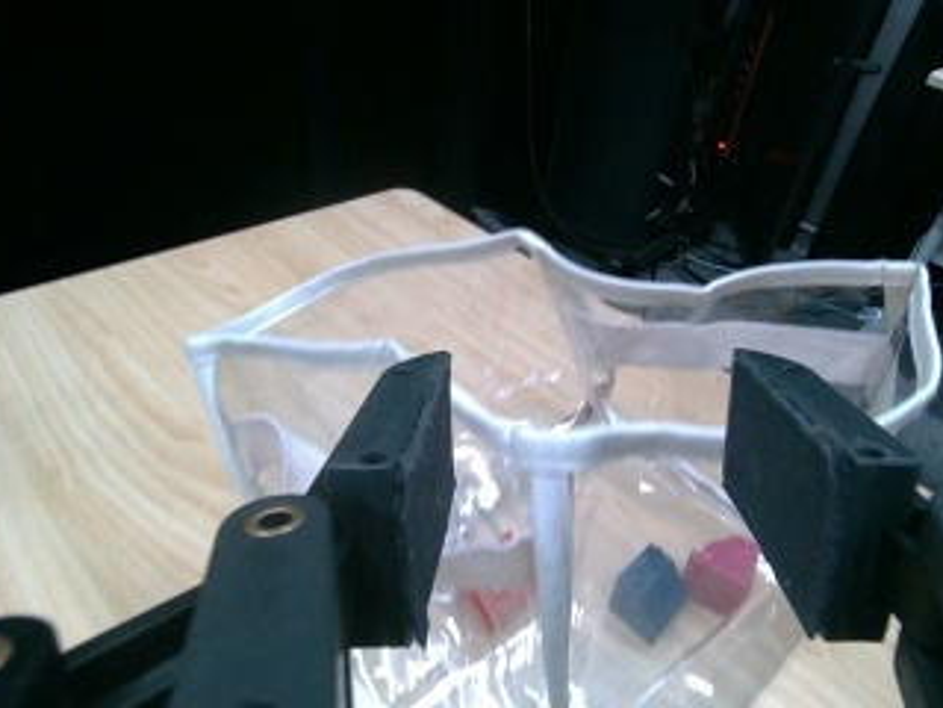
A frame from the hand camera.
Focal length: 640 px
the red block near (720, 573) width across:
33 mm.
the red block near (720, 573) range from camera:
338 mm.
